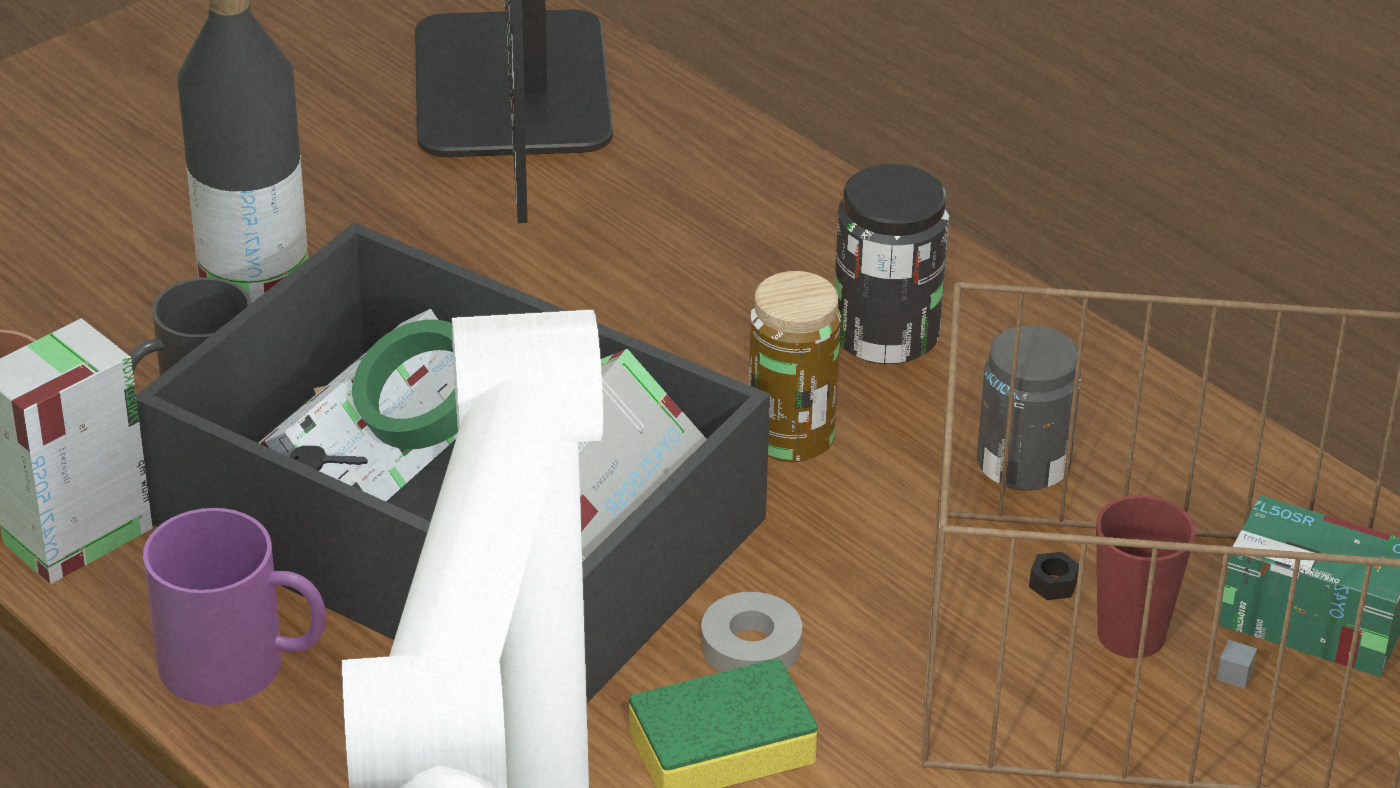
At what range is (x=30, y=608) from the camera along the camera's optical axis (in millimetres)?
2301

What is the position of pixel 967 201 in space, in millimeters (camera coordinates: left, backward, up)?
(-333, -3965, 239)

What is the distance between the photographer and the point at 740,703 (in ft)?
7.16

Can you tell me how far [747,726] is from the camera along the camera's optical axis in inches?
85.25

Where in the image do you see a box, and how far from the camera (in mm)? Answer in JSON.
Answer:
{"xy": [1316, 586], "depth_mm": 2241}

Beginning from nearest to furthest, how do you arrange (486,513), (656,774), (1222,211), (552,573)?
(486,513) → (552,573) → (656,774) → (1222,211)

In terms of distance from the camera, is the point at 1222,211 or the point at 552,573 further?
the point at 1222,211

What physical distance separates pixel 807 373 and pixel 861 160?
1681 mm

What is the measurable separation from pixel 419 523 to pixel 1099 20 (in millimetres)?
2300

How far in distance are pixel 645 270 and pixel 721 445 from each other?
386 mm

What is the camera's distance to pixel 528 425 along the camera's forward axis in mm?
1743

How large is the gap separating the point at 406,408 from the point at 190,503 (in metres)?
0.18

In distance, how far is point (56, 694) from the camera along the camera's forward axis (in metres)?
3.27

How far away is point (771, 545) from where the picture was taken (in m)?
2.37

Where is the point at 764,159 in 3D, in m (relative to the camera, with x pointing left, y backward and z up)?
(-0.056, -2.754, 0.203)

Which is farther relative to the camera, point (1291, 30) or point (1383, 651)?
point (1291, 30)

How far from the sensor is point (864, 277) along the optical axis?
248.1cm

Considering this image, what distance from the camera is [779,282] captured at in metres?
2.38
